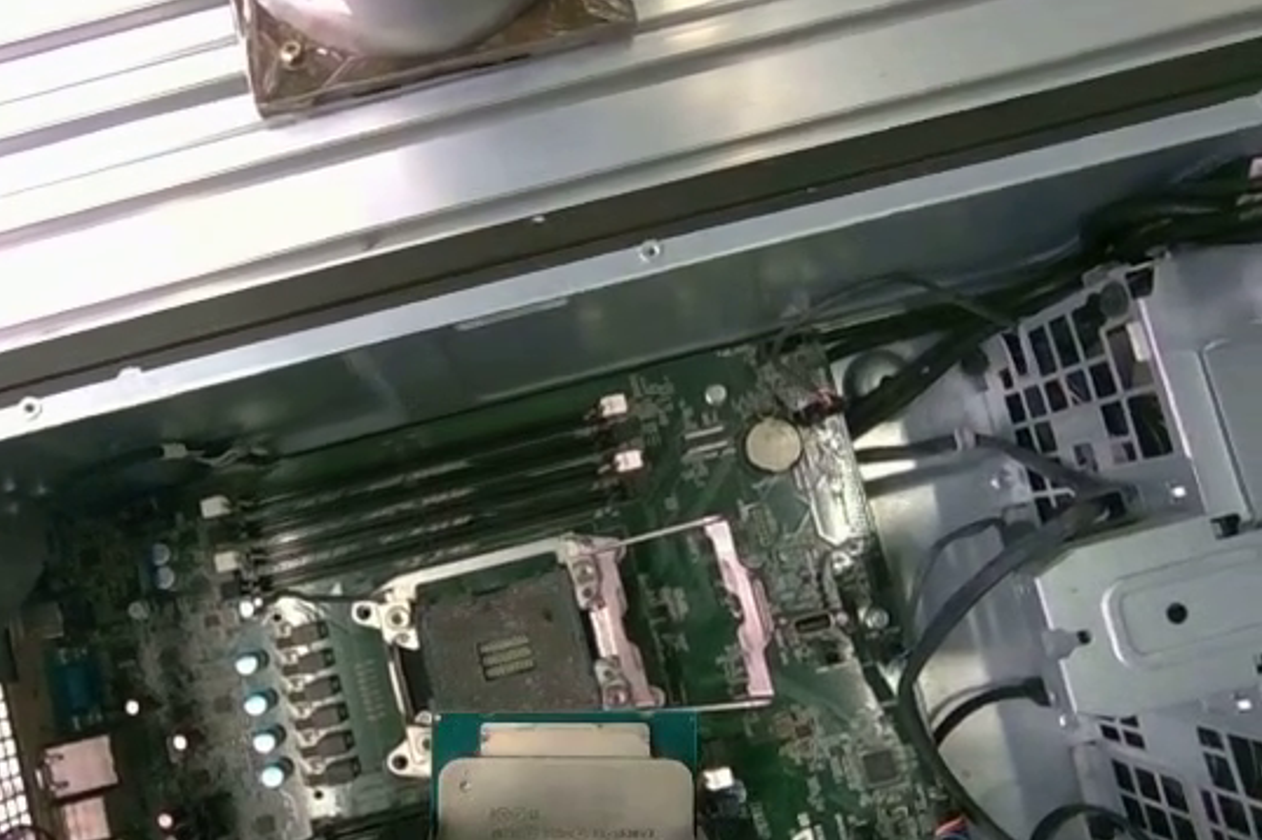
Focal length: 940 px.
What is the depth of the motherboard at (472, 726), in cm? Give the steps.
True size ≈ 28.6 cm
Edge pixels: (108, 804), (898, 636)
Apparent size = √((898 - 108)² + (804 - 636)²) = 808 px
Distance from the camera = focal length · true size / apparent size = 940 · 28.6 / 808 = 33.3 cm
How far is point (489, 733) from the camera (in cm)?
15.8
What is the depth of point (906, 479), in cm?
35.7
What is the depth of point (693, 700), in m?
0.34
